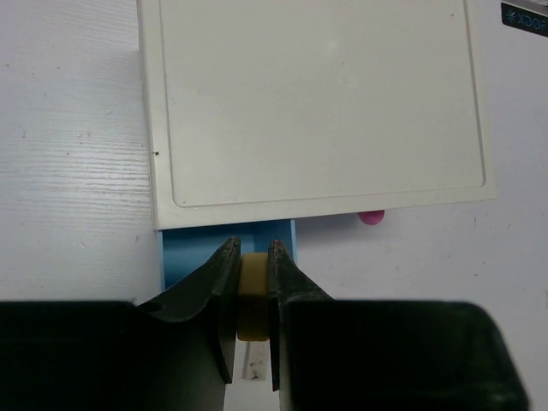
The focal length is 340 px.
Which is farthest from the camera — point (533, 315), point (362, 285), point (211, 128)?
point (533, 315)

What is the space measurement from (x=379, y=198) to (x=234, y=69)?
0.11m

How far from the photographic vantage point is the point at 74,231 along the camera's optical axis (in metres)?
0.29

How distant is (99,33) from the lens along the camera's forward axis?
305 mm

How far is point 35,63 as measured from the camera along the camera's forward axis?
0.29m

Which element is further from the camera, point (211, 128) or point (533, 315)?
point (533, 315)

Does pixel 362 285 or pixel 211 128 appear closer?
pixel 211 128

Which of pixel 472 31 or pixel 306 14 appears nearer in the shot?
pixel 306 14

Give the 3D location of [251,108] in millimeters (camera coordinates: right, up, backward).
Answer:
(-9, 53, -179)

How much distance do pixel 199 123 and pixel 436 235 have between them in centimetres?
36.0

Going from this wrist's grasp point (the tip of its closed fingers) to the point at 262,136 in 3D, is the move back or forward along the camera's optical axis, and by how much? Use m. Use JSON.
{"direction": "forward", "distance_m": 0.030}

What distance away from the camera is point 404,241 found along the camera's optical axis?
0.40 m

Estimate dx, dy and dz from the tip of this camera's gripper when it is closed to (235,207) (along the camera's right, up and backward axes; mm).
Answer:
(-11, 17, -22)

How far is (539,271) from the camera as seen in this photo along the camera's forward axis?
47.9 cm

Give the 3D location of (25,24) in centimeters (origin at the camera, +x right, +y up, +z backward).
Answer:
(-20.8, 15.9, -28.6)

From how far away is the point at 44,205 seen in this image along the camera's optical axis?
0.28 m

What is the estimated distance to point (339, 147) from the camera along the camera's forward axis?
0.19 meters

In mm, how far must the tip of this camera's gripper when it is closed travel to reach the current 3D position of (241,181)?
40

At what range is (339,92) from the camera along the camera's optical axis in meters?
0.20

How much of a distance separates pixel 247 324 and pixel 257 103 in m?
0.12

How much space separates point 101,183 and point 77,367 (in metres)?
0.30

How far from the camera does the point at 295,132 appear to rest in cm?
18.6

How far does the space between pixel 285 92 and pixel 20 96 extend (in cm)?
24.2

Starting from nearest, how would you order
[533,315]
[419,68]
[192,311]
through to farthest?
[192,311]
[419,68]
[533,315]

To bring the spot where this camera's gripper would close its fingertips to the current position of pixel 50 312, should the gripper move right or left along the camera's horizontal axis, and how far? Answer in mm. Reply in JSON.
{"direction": "left", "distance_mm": 16}

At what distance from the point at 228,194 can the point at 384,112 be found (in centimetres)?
11.1

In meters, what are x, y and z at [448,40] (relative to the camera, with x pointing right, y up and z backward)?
(0.124, 0.115, -0.228)
